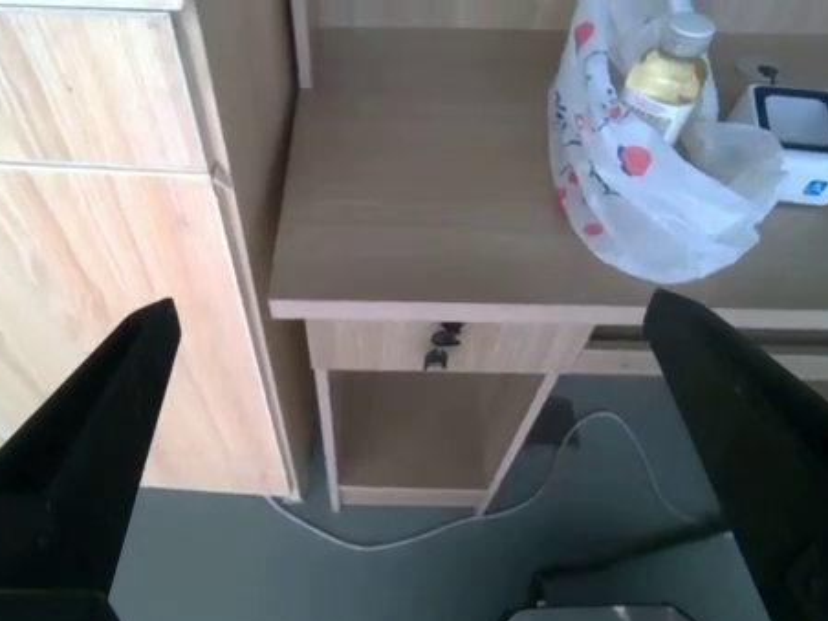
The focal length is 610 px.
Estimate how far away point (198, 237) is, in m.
0.549
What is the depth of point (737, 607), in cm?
106.8
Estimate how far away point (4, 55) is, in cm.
41.4
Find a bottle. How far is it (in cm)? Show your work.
Location: (669, 74)
Edge pixels: (645, 56), (702, 88)
Span in the image = sqrt((702 - 645)^2 + (88 - 56)^2) = 65 px
Physical span ≈ 5.6 cm
Depth = focal length * physical span / span in the image = 610 * 5.6 / 65 = 52.6 cm
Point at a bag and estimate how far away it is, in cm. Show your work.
Location: (665, 218)
Edge pixels: (564, 54), (737, 258)
Span in the image = sqrt((737 - 564)^2 + (258 - 54)^2) = 267 px
Physical span ≈ 23.7 cm
Depth = focal length * physical span / span in the image = 610 * 23.7 / 267 = 54.1 cm
